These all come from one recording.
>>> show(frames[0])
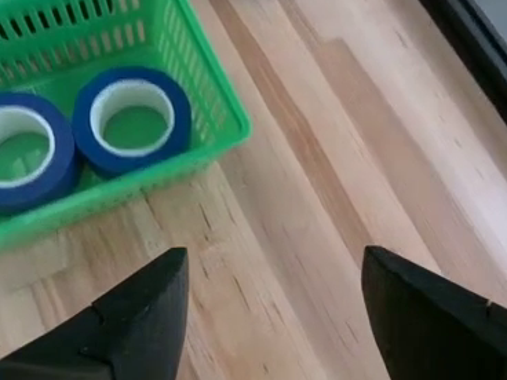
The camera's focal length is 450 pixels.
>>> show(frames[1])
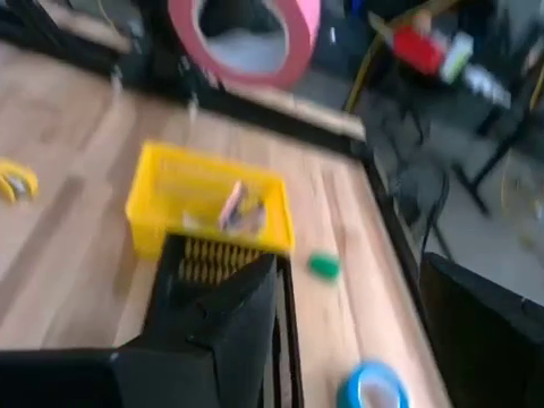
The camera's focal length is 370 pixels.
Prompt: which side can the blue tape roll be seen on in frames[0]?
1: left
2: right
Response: 1

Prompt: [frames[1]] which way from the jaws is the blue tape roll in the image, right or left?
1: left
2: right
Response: 2

